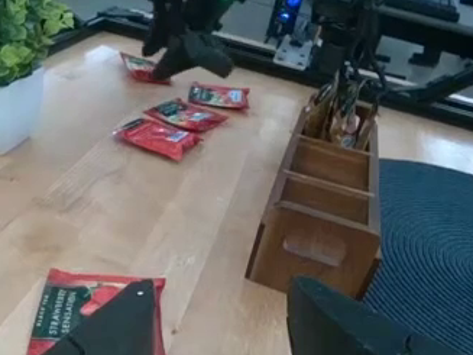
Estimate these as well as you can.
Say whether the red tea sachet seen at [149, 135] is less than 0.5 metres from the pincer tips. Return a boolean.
True
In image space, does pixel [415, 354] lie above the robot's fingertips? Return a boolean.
False
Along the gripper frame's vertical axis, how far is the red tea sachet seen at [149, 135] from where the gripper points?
Down by 0.037 metres
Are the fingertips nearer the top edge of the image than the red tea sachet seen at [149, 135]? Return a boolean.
False
